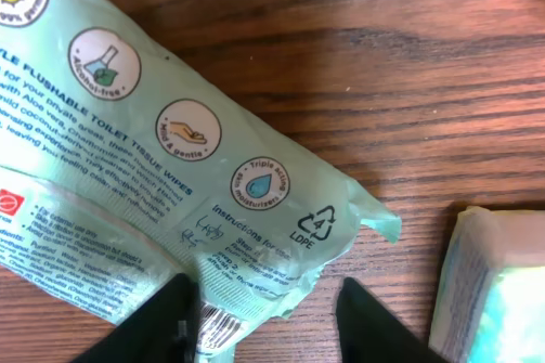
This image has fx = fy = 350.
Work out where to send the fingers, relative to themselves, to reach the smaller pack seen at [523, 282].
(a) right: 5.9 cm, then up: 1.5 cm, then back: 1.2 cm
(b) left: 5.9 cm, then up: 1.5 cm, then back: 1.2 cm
a
